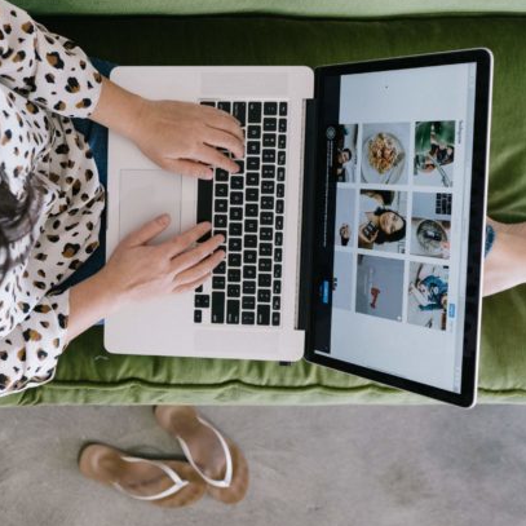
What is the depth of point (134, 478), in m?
1.312
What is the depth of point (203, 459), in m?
1.323
